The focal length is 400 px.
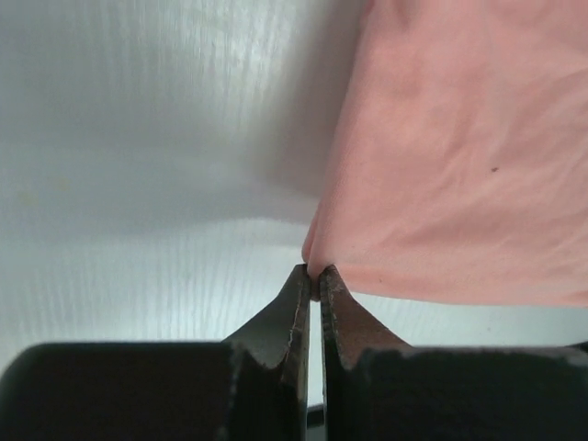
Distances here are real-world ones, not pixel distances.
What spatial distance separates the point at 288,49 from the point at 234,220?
7.1 cm

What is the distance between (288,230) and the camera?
182 millimetres

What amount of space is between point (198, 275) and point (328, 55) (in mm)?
106

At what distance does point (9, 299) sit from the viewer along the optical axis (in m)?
0.153

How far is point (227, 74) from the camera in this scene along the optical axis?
0.462 ft

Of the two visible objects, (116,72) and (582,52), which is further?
(582,52)

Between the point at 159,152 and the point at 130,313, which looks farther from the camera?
the point at 130,313

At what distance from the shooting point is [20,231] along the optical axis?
143 millimetres

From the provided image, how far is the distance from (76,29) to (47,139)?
3.5cm

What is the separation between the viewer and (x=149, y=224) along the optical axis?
0.518 feet

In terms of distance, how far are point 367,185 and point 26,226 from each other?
12.3cm

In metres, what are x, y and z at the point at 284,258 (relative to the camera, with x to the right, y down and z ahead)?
(-0.005, 0.018, 0.189)

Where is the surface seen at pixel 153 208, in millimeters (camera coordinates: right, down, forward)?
(-54, -5, 155)

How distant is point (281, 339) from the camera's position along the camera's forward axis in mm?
79

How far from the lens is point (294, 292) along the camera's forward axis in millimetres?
109

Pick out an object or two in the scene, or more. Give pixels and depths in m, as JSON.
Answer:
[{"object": "cloth", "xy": [498, 156], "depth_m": 0.178}]

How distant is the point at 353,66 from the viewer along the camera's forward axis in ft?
0.507
